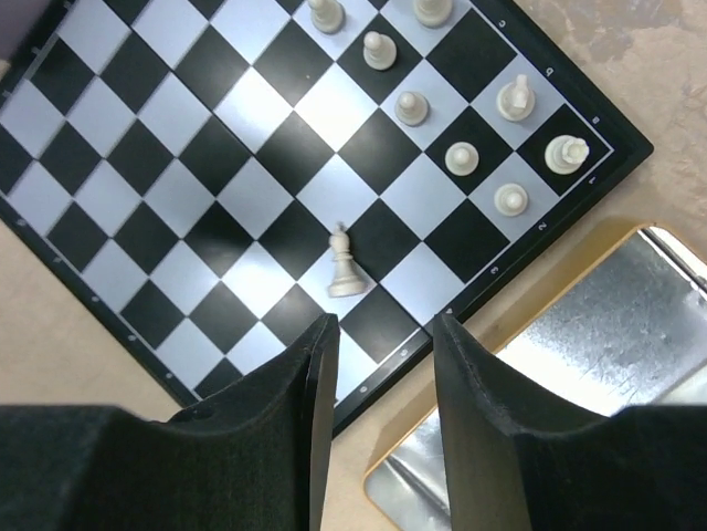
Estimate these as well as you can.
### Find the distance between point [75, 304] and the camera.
It's 318 millimetres away.

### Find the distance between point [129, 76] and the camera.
It's 269 millimetres away.

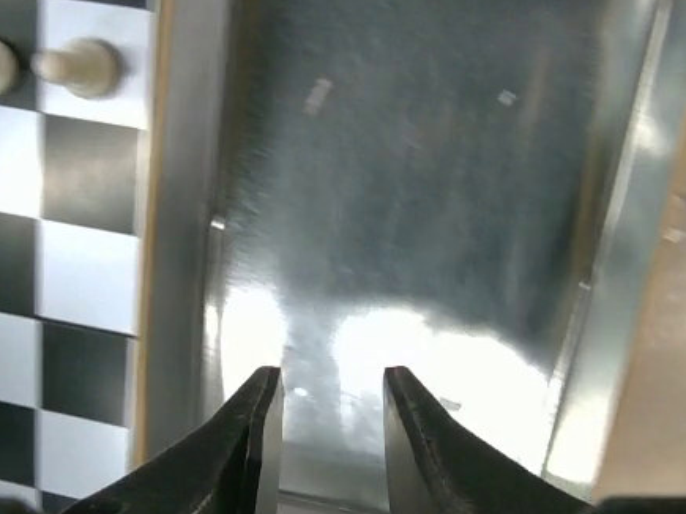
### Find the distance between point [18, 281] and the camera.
It's 214 millimetres away.

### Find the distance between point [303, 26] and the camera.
It's 197 millimetres away.

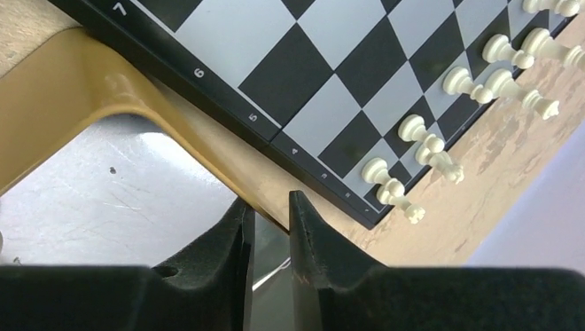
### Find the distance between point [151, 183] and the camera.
It's 157 millimetres away.

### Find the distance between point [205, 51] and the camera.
It's 122 millimetres away.

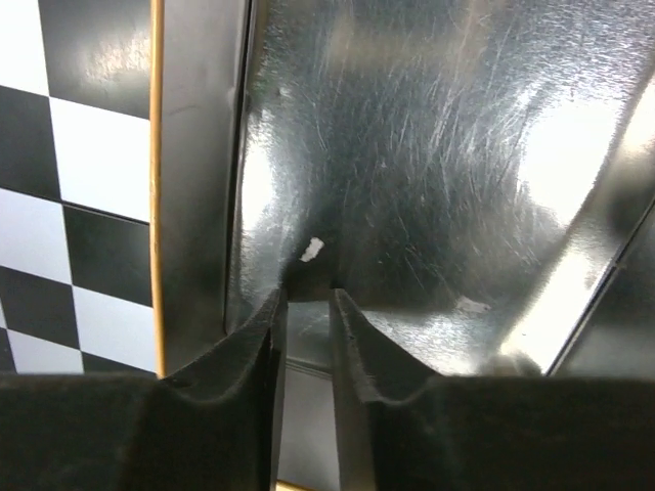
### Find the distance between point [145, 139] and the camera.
It's 120 millimetres away.

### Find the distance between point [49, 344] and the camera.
It's 167 millimetres away.

